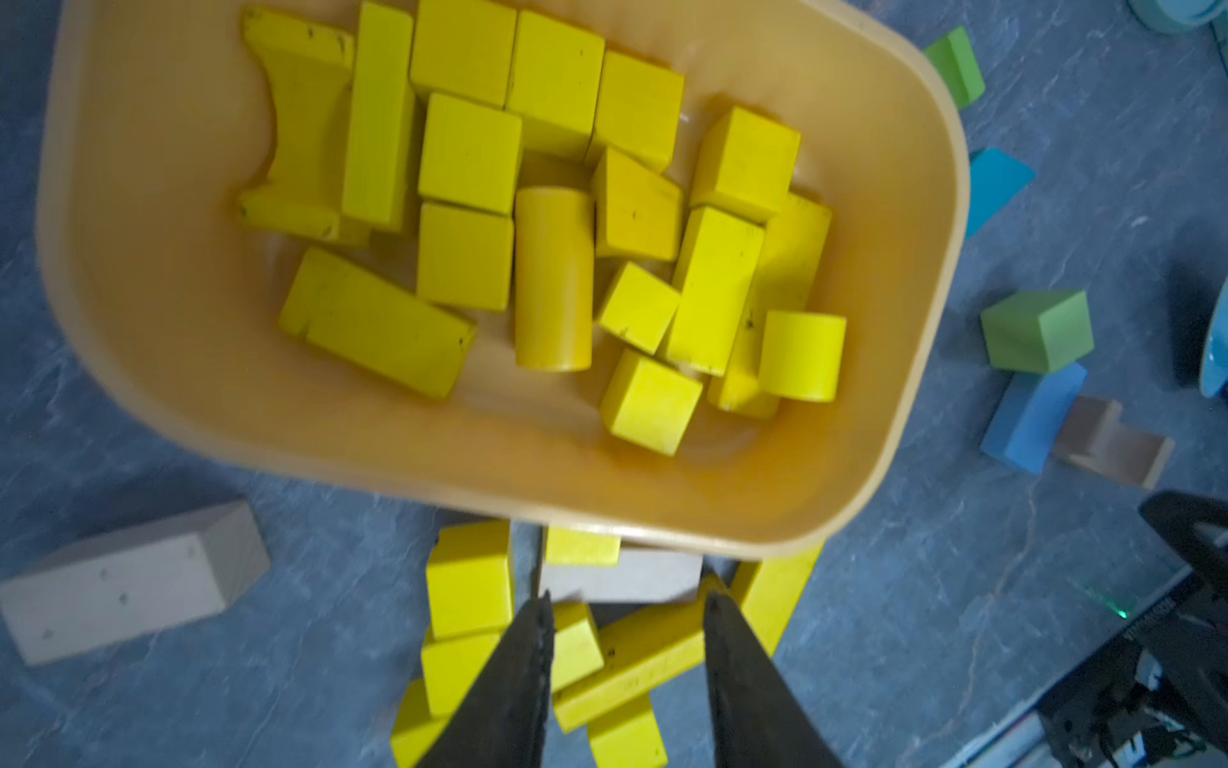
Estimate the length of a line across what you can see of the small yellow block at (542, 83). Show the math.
Real size ≈ 2.8 cm
Edge pixels: (510, 79), (597, 92)
Apparent size = √((597 − 510)² + (92 − 79)²) = 88 px
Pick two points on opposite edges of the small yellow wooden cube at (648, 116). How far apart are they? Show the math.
Real size ≈ 3.0 cm
Edge pixels: (596, 107), (677, 122)
Apparent size = √((677 − 596)² + (122 − 107)²) = 82 px
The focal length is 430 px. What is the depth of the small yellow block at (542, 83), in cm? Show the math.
Distance from the camera = focal length × real size ÷ apparent size = 430 × 2.8 ÷ 88 = 13.7 cm
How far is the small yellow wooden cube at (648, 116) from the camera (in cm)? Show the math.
Distance from the camera = focal length × real size ÷ apparent size = 430 × 3.0 ÷ 82 = 15.7 cm
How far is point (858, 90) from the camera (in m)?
0.15
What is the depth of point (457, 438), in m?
0.15
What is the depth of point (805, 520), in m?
0.16
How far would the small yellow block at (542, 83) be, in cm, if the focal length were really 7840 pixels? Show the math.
Distance from the camera = focal length × real size ÷ apparent size = 7840 × 2.8 ÷ 88 = 249.5 cm
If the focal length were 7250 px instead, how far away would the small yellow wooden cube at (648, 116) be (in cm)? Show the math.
Distance from the camera = focal length × real size ÷ apparent size = 7250 × 3.0 ÷ 82 = 265.2 cm
